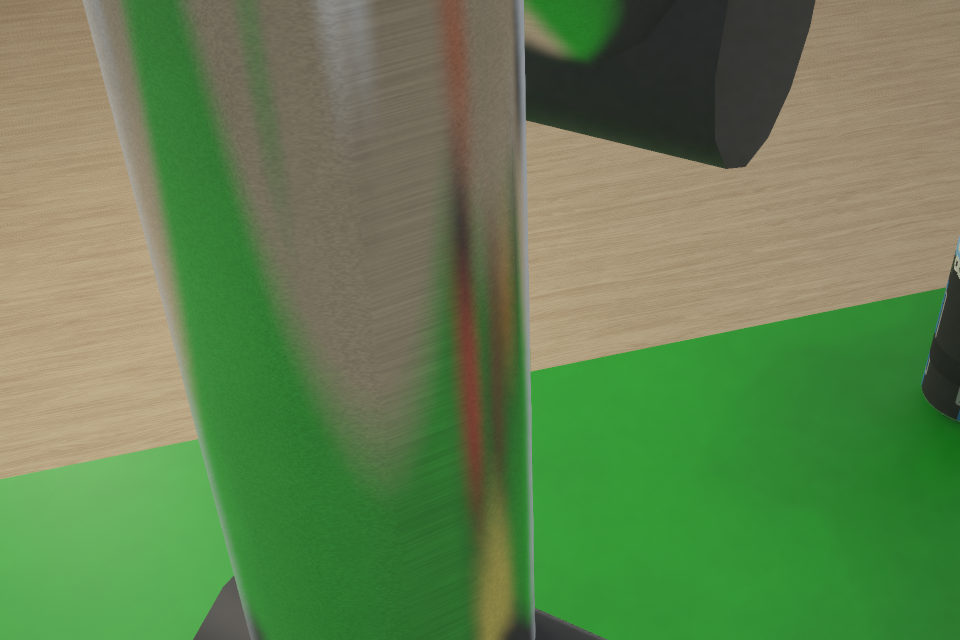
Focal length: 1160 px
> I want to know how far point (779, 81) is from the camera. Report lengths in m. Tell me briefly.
0.411m or so.
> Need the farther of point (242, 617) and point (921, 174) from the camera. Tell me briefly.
Point (921, 174).
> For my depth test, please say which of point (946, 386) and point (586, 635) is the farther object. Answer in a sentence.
Point (946, 386) is more distant.
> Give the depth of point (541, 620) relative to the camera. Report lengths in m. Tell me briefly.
0.353m, roughly.
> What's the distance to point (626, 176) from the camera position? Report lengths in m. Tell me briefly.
About 2.097m.
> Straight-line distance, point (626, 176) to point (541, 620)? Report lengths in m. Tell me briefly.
1.796m
